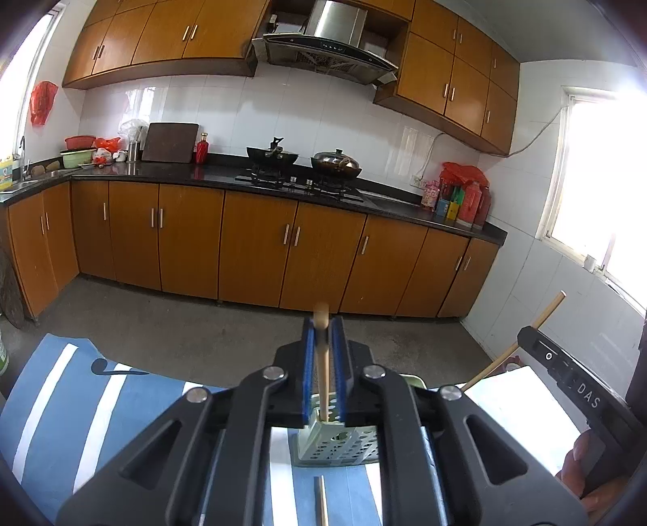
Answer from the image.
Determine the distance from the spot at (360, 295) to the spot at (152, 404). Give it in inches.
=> 54.0
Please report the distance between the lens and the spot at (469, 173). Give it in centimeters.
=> 164.9
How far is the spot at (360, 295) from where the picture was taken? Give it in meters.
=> 1.536
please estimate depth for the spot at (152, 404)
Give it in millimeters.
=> 252
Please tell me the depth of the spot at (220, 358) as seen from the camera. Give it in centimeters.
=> 108.9
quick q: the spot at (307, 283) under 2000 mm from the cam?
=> yes
